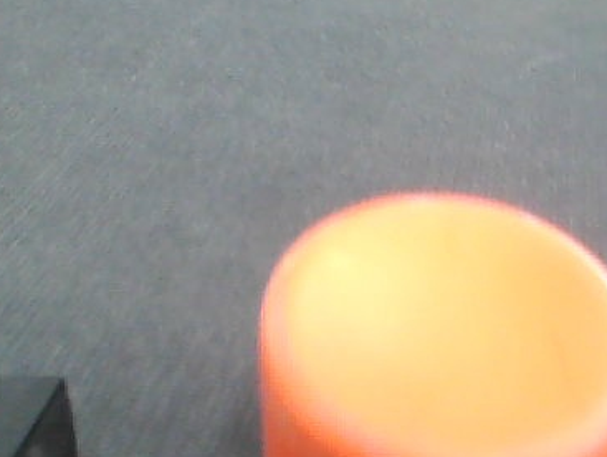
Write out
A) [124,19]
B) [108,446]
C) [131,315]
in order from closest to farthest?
[108,446] < [131,315] < [124,19]

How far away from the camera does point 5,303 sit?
19.1 cm

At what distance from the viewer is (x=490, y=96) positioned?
26.8cm

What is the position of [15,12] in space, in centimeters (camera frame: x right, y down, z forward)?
(-10.2, -7.7, 29.5)

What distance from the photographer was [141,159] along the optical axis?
0.233m

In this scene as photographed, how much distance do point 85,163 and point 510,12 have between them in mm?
180

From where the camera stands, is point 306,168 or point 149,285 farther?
point 306,168

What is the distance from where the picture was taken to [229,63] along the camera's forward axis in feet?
0.902

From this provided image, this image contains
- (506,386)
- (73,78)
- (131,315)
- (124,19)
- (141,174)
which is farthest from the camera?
(124,19)

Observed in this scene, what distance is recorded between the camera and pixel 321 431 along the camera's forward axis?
0.290 feet

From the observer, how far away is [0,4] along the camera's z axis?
11.83 inches

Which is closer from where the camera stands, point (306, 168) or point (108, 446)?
point (108, 446)

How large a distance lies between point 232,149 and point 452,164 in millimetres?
65

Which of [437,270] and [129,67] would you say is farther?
[129,67]

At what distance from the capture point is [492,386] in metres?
0.089

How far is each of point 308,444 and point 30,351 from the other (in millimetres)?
107

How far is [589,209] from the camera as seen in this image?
0.740ft

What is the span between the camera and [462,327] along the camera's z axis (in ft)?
0.311

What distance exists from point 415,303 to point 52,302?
11.7 cm

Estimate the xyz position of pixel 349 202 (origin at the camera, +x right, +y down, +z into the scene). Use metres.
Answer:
(0.013, -0.007, 0.224)

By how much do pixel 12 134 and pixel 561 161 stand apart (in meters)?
0.162

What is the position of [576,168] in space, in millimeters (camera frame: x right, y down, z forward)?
(82, -18, 240)

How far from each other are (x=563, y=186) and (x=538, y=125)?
32 mm
